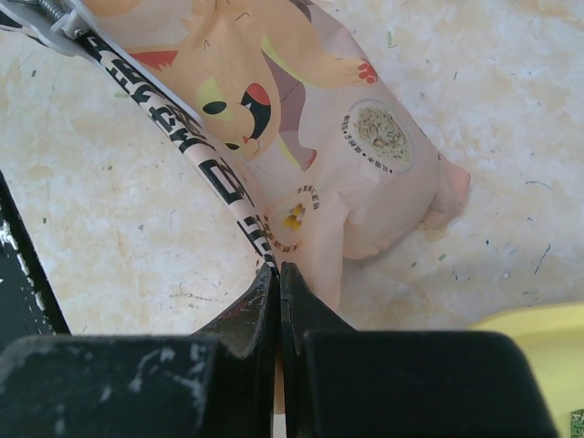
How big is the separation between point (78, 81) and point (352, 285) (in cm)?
28.7

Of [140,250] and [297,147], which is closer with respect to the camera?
[297,147]

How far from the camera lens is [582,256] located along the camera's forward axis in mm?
250

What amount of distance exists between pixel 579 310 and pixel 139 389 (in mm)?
203

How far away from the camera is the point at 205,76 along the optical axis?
0.211 m

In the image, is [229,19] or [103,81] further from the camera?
[103,81]

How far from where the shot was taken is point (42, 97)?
12.09 inches

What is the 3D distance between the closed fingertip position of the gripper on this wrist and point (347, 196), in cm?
6.0

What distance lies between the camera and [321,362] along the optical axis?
1.35 inches

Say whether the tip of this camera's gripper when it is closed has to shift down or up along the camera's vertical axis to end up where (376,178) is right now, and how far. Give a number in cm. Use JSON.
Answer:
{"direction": "up", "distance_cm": 4.4}

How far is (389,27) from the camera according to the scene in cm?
29.1

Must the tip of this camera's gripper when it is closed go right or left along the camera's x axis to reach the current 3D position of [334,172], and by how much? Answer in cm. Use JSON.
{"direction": "right", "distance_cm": 2.7}

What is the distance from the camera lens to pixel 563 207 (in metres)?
0.257

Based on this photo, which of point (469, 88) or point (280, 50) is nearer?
point (280, 50)

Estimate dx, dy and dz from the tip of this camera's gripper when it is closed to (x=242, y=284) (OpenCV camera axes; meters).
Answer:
(-0.033, 0.026, 0.118)

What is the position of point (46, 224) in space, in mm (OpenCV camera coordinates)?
(-199, 2, 287)

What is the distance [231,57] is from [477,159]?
0.628 feet

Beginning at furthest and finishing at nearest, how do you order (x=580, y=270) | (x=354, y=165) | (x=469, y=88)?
(x=469, y=88), (x=580, y=270), (x=354, y=165)

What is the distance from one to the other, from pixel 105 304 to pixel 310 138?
0.661 feet

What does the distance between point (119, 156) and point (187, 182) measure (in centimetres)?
6.3

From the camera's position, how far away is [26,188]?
294mm

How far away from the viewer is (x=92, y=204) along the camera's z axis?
0.941 feet

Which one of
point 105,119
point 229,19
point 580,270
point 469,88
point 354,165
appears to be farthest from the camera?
point 105,119

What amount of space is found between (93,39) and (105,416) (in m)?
0.197

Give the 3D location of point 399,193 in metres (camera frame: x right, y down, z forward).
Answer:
(0.060, -0.016, 0.202)

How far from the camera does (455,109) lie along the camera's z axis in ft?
0.903

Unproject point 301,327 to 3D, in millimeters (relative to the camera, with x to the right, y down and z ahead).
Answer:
(2, 24, 82)
